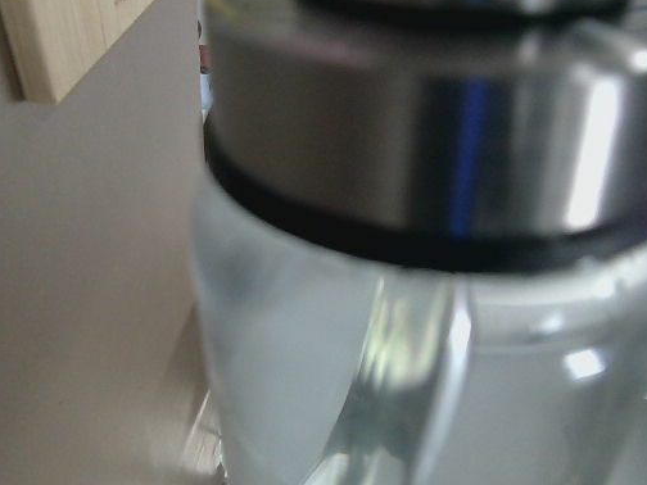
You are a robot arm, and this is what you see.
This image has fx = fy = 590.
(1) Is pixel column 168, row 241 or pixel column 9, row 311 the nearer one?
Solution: Pixel column 9, row 311
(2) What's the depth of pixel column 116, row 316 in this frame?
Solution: 46.7 centimeters
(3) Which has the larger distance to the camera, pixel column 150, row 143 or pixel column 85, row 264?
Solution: Pixel column 150, row 143
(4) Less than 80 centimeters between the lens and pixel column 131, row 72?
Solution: Yes
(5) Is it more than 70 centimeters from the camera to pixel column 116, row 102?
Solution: No
